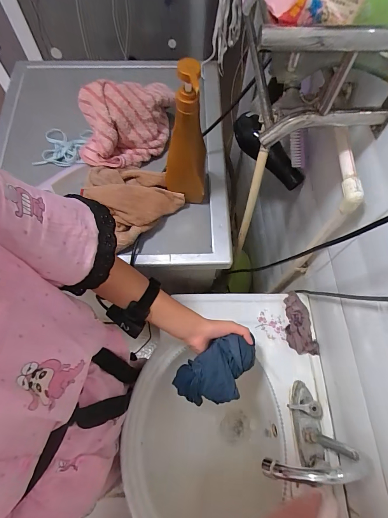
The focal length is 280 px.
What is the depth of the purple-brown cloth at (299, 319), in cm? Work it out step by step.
Opposite edges: (291, 291), (310, 355)
Physical span ≈ 15.5 cm
Span in pixels = √((310 − 291)² + (355 − 291)²) = 67 px
Depth = focal length × physical span / span in pixels = 280 × 15.5 / 67 = 64.8 cm
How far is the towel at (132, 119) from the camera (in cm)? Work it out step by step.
Opposite edges: (77, 102), (174, 102)
Physical span ≈ 21.3 cm
Span in pixels = 174 − 77 = 97 px
Depth = focal length × physical span / span in pixels = 280 × 21.3 / 97 = 61.5 cm
